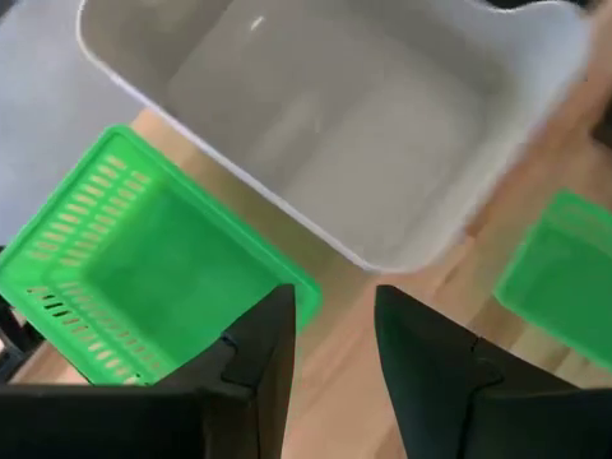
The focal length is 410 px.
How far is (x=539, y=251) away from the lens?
39.6 centimetres

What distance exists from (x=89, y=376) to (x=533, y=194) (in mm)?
404

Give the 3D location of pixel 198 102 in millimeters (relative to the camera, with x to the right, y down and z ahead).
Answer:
(-72, -85, 276)

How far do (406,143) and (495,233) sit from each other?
190 mm

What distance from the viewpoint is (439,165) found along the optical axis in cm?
26.7

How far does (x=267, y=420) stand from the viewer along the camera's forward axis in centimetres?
6.5

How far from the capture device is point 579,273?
39.1 centimetres

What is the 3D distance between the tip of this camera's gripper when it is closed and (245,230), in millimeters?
112

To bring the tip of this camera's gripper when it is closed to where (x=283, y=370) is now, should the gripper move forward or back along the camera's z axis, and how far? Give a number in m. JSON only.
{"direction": "back", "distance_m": 0.028}

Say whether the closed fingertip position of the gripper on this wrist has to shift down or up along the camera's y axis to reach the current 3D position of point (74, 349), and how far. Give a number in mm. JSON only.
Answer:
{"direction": "down", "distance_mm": 44}

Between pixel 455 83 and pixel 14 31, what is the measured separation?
66.82 inches

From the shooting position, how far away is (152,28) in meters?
0.228

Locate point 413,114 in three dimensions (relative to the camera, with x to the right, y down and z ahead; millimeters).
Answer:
(70, -75, 270)

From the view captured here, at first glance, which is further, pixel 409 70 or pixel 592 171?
pixel 592 171

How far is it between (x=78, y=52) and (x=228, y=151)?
1421mm

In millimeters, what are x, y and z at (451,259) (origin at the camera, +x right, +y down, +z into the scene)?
(143, 29, 404)

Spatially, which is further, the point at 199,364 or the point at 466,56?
the point at 466,56

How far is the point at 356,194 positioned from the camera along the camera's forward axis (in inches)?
10.62

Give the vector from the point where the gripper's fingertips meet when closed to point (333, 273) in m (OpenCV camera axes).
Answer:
(0.017, 0.024, 0.300)

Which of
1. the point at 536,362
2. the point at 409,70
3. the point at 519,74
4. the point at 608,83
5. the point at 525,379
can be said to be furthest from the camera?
the point at 608,83

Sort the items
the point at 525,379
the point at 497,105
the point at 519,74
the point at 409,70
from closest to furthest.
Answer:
the point at 525,379 < the point at 519,74 < the point at 497,105 < the point at 409,70

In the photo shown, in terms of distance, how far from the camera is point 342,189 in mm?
270

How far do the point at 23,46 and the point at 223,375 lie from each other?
176.9 centimetres

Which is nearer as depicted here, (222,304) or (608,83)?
(222,304)

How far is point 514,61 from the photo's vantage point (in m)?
0.220

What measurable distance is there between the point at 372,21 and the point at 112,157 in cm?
18.4

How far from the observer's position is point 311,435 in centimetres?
39.3
